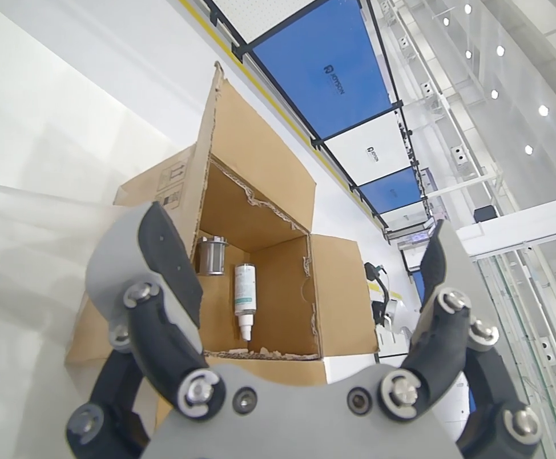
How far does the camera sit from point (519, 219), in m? 4.4 m.
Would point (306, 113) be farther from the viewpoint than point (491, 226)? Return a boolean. False
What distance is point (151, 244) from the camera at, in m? 0.1 m.
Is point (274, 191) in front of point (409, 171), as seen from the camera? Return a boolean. True
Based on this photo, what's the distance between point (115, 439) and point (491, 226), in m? 6.1 m.
